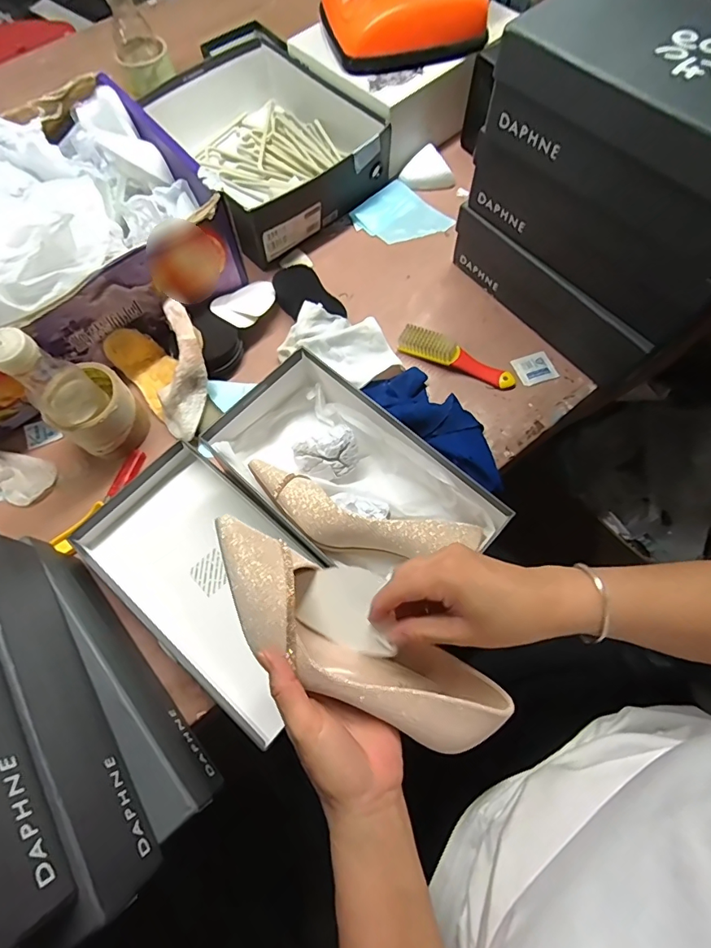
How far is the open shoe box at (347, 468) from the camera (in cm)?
51.6
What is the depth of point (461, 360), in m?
0.598
